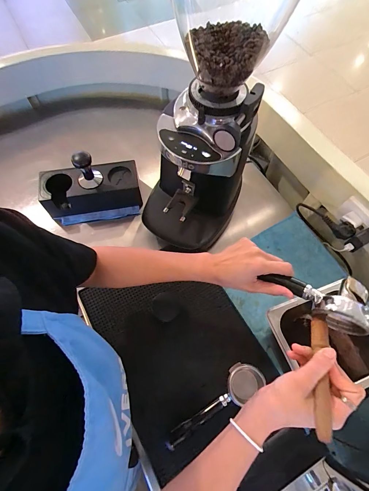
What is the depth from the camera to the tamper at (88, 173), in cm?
61.3
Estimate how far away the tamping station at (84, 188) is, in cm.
65.8
